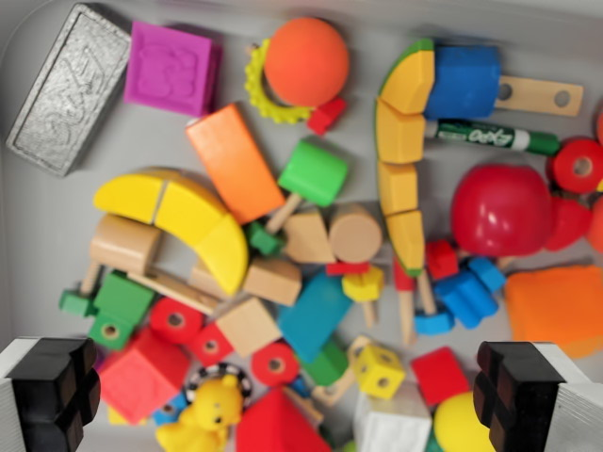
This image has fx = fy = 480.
Distance from camera to the surface at (103, 426): does it exceed 200 mm? Answer: yes
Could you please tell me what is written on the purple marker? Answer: The marker is actually green, and it reads "EXPO".
How far does the bin at pixel (38, 235) sit from the yellow die at pixel (380, 370)? In mm, please. Just the number. Answer: 325
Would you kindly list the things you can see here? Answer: I can see toy bananas, wooden and coloured blocks, a marker, a silver block, a yellow toy bear, a shiny red rounded object, an orange-red ball and a gripper.
The bin at pixel (38, 235) is how far from the camera? In mm, please. Just the number. Answer: 422
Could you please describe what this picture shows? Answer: It shows a jumble of colourful toys and blocks on a pale grey surface, seen from above, with dark gripper fingers at the lower left and right edges.
